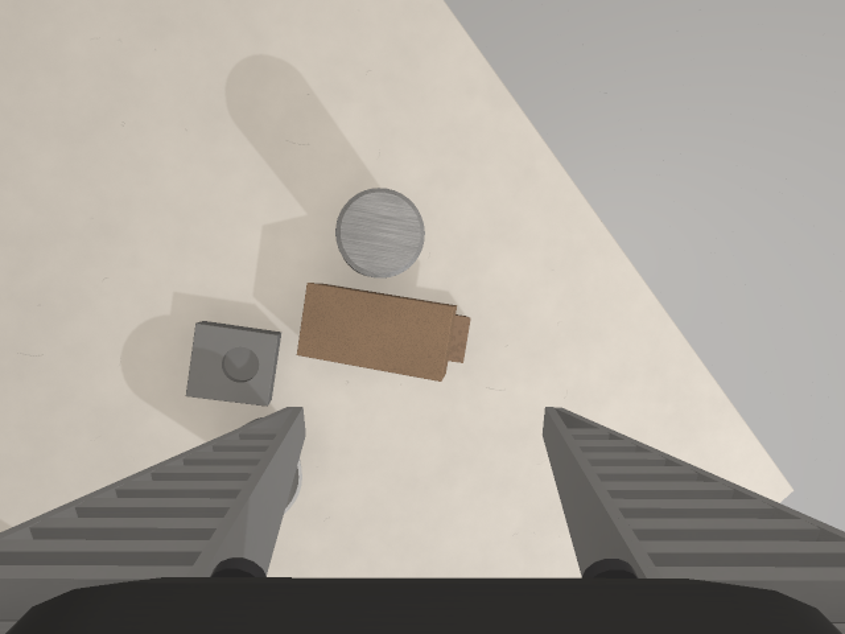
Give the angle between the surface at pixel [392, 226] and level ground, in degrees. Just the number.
0
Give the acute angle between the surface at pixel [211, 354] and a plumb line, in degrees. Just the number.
90
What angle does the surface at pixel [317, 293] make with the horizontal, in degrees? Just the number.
16
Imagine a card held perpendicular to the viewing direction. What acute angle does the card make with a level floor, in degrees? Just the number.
9
